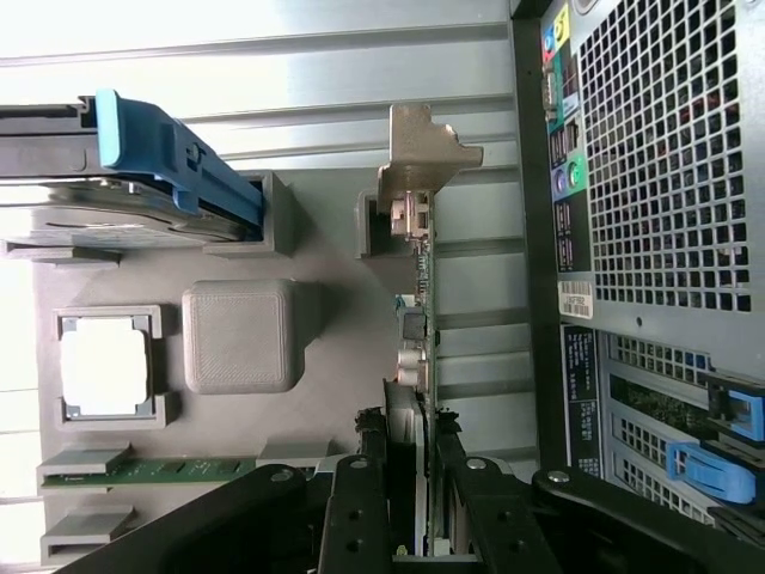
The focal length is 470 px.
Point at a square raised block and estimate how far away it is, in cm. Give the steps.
Pixel: (239, 334)
Opposite edges: (254, 280), (256, 394)
Size in the image = sqrt((256 - 254)^2 + (394 - 280)^2) = 114 px
True size: about 2.9 cm
Depth = focal length * true size / size in the image = 470 * 2.9 / 114 = 12.0 cm
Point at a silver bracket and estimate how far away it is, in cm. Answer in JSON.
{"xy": [421, 150], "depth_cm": 11.5}
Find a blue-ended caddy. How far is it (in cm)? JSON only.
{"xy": [169, 156], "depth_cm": 11.2}
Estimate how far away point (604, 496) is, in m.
0.092
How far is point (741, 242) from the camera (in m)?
0.123
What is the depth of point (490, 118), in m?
0.261
